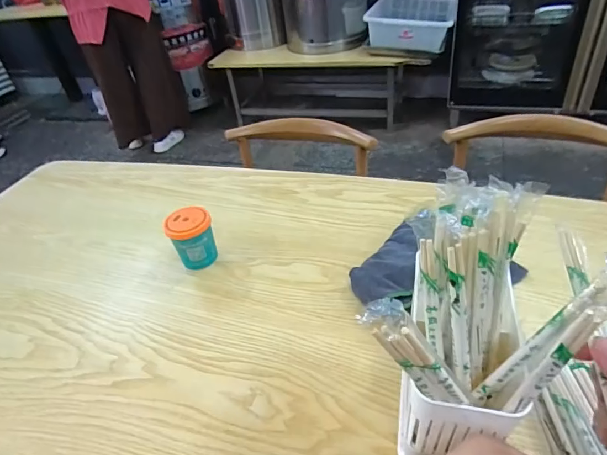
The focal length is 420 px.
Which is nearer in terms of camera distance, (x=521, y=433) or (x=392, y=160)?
(x=521, y=433)

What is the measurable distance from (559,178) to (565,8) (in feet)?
2.166

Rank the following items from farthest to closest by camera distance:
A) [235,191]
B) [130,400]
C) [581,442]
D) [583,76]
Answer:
[583,76] > [235,191] > [130,400] > [581,442]

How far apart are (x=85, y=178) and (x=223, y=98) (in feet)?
5.930

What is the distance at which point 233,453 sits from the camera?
0.375 metres

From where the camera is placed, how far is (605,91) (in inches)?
66.30

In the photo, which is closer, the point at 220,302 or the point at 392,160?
the point at 220,302

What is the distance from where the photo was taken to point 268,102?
264.6 centimetres

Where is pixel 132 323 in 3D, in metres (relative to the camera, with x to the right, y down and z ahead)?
(-0.207, 0.116, 0.506)

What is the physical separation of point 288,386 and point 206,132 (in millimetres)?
2259

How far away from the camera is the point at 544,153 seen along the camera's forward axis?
1841 mm

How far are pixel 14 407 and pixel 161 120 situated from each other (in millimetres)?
1991

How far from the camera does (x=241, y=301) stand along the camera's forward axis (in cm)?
51.4

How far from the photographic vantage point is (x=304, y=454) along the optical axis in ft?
1.213

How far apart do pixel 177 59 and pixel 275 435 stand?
2275mm

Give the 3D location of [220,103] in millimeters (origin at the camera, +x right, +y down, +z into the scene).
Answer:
(-493, -737, 2485)

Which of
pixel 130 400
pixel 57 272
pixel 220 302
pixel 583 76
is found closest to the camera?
pixel 130 400

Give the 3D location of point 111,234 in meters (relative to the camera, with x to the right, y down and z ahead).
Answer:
(-0.304, 0.011, 0.662)

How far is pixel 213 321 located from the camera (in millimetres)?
493

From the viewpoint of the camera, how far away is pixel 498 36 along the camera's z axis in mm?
2058

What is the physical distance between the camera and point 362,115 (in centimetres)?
225.8

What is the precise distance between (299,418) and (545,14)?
1.918 meters

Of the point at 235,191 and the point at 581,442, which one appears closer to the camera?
the point at 581,442
